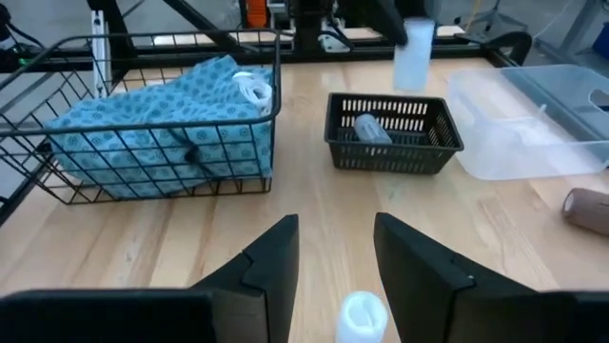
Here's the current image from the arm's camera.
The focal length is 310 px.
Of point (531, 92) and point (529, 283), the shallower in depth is point (529, 283).
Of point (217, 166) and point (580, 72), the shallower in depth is point (217, 166).
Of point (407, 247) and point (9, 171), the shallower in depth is point (407, 247).
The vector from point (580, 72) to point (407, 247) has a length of 20 inches.
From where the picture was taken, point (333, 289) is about 11 inches away.
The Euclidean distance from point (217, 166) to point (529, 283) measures 13 inches.
